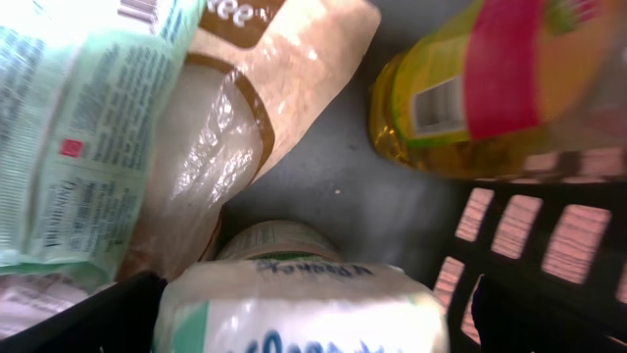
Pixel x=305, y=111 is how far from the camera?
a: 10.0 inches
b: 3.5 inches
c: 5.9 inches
c
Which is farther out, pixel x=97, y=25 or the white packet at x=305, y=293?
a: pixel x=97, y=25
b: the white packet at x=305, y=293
a
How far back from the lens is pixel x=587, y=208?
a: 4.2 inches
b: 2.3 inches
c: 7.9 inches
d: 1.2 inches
a
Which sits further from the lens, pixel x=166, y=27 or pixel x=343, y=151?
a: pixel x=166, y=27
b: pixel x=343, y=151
b
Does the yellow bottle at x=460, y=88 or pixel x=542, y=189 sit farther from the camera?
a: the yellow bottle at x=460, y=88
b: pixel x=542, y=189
b
